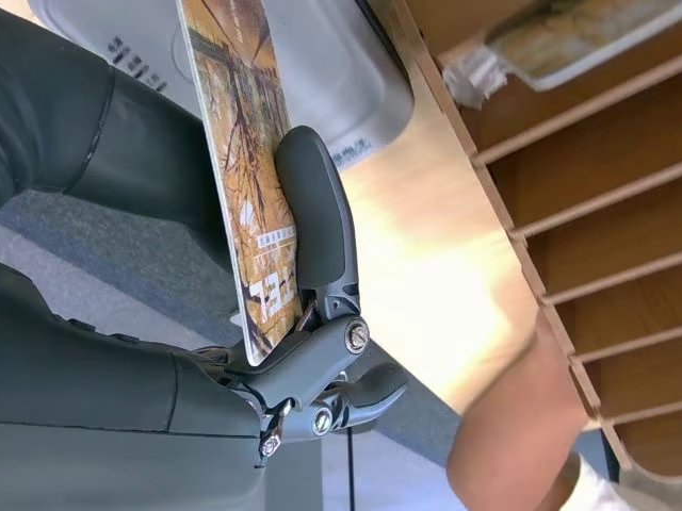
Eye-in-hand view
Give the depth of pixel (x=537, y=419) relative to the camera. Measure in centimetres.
36.6
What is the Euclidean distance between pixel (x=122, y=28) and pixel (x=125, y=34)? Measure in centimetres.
0.2
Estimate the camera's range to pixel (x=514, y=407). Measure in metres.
0.376
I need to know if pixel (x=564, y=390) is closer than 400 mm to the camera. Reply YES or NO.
YES
